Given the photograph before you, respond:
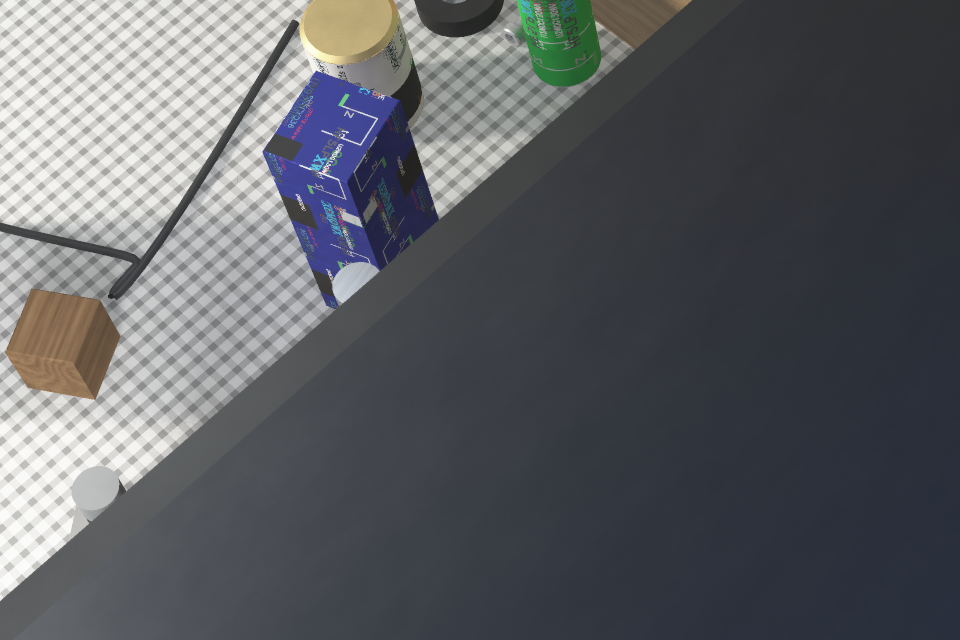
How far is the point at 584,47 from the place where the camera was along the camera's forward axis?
6.078 ft

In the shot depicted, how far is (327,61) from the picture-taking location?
1803 mm

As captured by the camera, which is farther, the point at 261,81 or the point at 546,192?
the point at 261,81

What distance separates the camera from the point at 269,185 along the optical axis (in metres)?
1.887

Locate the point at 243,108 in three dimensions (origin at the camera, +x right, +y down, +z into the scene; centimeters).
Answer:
(-18.3, -16.3, 192.0)

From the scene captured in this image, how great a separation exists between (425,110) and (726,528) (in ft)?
1.457

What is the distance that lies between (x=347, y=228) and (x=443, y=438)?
422 mm

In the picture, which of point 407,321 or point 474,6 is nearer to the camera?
point 407,321

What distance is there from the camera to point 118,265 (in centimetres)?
187.1

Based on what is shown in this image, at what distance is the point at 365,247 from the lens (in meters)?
1.700

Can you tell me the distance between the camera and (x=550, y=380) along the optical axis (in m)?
1.337

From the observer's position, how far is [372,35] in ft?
5.917

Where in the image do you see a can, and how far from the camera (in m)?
(363, 48), 1.799 m

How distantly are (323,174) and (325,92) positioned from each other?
0.066 meters

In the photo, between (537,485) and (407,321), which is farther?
(537,485)

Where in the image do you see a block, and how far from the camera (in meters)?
(63, 343), 1.777 meters

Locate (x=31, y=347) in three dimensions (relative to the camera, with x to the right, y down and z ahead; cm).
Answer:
(-32.1, 2.0, 177.9)

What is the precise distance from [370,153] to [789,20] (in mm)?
432

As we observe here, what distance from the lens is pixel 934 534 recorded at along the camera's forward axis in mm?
1951
